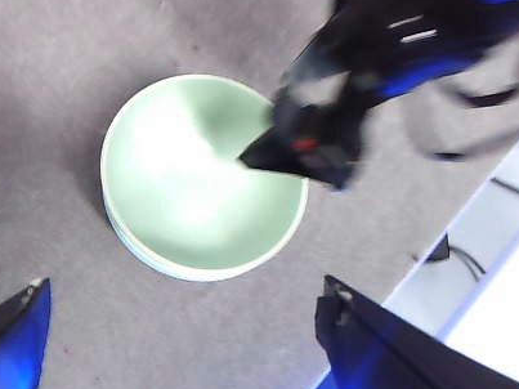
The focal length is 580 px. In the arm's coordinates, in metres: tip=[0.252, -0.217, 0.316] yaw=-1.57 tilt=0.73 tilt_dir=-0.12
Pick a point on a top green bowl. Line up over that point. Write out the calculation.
Top green bowl: at (200, 217)
Going straight down, the gripper lands at: (140, 369)
Error right in the picture ≈ 0.043 m
Error up in the picture ≈ 0.113 m
Picture right, in the arm's axes = (cos(yaw), sin(yaw)) = (cos(-1.57), sin(-1.57)) = (0.001, -1.000)
Picture up, in the arm's axes = (-sin(yaw), cos(yaw)) = (1.000, 0.001)
Move = error right · picture right + error up · picture up = 0.043 · (0.001, -1.000) + 0.113 · (1.000, 0.001) = (0.113, -0.043) m
Goal = tip + move = (0.252, -0.217) + (0.113, -0.043) = (0.365, -0.260) m
Distance to move = √(0.113² + (-0.043)²) = 0.121 m
Lined up before moving (within 0.02 m)? 0.121 ≥ 0.02, so no
